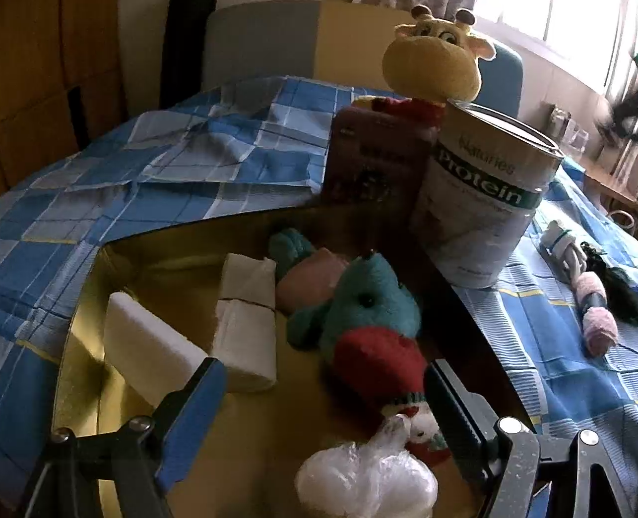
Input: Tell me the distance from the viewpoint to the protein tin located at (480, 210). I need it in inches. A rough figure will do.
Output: Approximately 9 in.
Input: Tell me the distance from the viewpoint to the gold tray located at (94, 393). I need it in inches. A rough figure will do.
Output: Approximately 7 in.
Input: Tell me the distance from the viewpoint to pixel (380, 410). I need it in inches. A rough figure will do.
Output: Approximately 6 in.
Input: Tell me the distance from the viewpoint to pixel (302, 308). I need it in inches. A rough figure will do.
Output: Approximately 9 in.
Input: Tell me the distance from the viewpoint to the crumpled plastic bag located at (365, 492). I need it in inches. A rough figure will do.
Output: Approximately 5 in.
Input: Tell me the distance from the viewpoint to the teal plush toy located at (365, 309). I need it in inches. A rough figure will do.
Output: Approximately 7 in.
